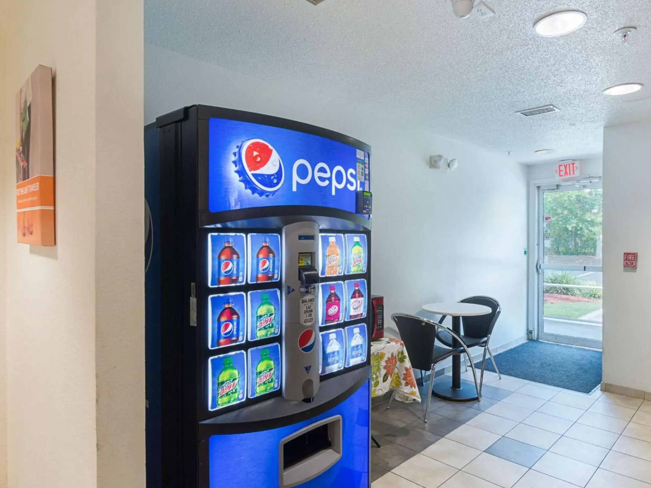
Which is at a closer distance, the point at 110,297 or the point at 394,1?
the point at 110,297

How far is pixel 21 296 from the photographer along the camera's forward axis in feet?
7.14

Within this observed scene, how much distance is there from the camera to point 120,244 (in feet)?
4.59

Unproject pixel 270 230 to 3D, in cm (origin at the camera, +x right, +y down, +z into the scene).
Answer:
(-23, -6, 188)

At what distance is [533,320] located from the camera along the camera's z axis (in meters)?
6.25

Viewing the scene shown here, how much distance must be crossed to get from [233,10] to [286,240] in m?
1.20

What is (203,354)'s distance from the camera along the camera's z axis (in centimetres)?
171

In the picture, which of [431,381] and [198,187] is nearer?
[198,187]

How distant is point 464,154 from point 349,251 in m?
3.33

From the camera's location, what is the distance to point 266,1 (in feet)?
6.84

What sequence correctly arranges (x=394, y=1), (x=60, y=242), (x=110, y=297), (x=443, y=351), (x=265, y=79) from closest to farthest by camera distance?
(x=110, y=297)
(x=60, y=242)
(x=394, y=1)
(x=265, y=79)
(x=443, y=351)

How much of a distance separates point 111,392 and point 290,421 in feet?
2.42

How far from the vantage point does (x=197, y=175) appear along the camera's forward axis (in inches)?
66.4

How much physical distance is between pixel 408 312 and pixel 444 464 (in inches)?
62.8

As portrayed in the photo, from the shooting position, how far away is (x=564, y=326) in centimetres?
608

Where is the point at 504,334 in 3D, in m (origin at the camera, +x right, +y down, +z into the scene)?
(2.36, 1.19, 5.61)

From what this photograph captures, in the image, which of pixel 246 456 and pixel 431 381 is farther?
pixel 431 381

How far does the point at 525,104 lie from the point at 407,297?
199 cm

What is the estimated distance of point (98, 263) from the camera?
4.46ft

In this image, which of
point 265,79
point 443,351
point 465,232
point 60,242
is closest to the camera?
point 60,242

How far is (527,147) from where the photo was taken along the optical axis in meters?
5.09

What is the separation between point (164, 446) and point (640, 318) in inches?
167

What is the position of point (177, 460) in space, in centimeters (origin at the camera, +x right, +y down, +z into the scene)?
(-59, 86, 177)
